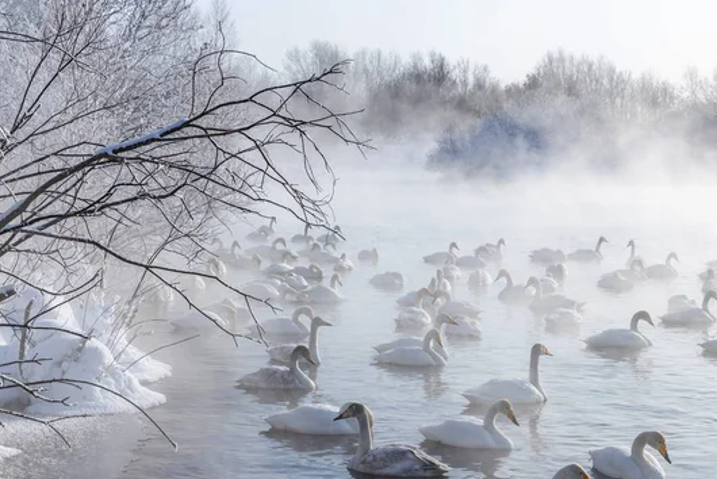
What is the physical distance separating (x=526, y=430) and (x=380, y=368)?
12.4 feet

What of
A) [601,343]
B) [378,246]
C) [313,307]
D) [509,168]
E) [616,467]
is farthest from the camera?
[509,168]

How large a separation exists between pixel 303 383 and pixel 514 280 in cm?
1526

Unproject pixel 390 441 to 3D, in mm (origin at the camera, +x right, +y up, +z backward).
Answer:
(339, -2159, -11577)

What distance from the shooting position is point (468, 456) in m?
11.0

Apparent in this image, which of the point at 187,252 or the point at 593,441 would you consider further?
the point at 187,252

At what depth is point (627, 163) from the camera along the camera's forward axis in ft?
219

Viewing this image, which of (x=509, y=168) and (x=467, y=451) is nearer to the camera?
(x=467, y=451)

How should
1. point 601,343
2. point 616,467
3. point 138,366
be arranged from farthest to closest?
1. point 601,343
2. point 138,366
3. point 616,467

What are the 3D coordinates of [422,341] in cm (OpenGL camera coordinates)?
(97, -155, -1641)

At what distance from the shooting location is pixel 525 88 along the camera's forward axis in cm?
7406

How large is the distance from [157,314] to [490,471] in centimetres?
1183

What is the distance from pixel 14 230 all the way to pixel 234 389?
10.4 m

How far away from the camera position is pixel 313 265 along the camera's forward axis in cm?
2705

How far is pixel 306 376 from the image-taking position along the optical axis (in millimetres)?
14262

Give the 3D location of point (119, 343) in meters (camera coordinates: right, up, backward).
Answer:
(-3.35, -1.45, -15.22)

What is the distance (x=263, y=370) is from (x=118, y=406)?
236 cm

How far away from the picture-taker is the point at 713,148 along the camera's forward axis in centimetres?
6956

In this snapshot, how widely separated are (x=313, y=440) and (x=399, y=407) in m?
1.96

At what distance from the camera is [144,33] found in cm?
2078

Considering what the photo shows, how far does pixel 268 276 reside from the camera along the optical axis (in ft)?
88.2

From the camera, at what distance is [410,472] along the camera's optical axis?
1018 cm
